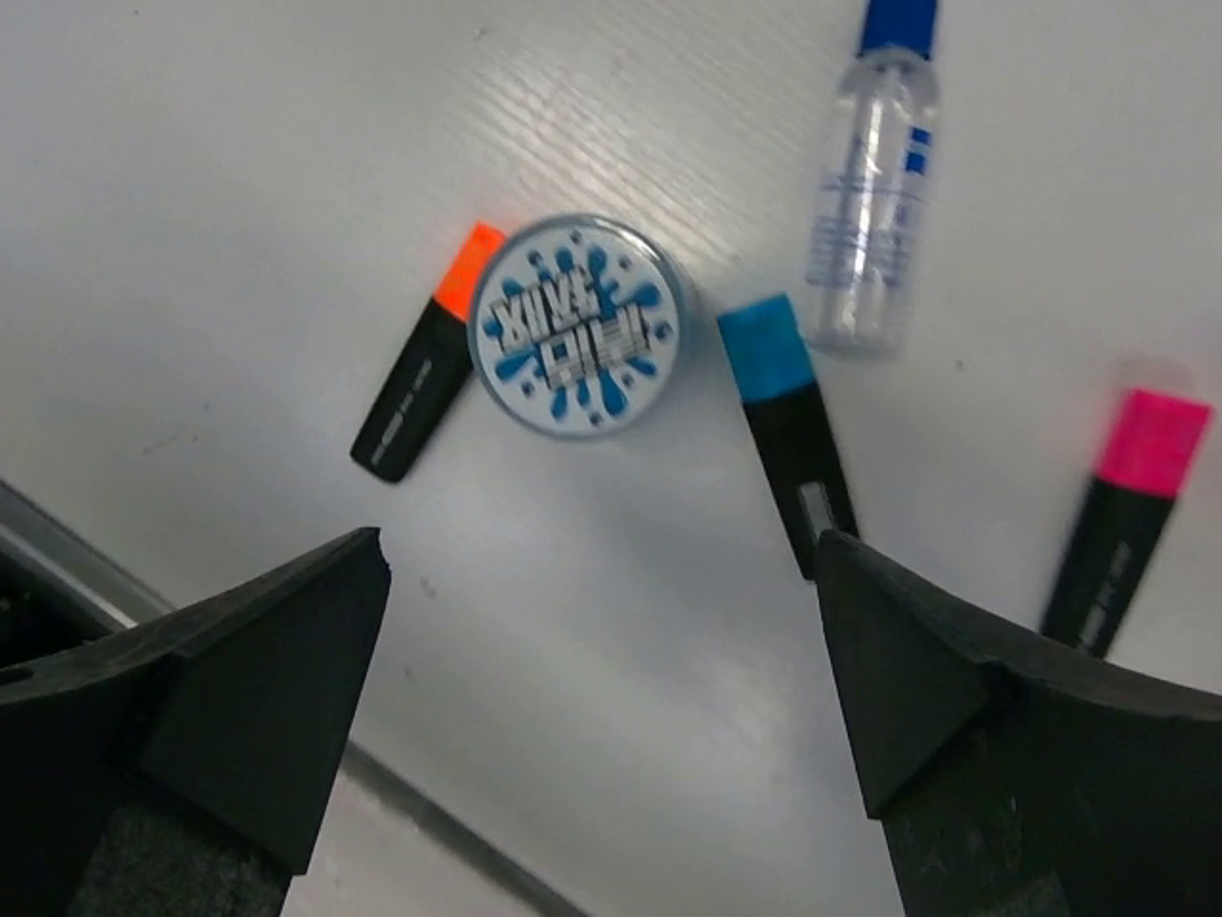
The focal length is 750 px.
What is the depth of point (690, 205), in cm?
26.5
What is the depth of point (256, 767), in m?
0.099
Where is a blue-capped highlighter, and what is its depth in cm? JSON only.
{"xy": [770, 362], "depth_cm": 25.8}
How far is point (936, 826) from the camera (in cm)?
9.1
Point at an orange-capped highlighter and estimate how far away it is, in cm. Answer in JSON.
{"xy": [430, 371], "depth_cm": 27.5}
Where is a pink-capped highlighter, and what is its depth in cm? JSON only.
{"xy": [1142, 467], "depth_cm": 24.9}
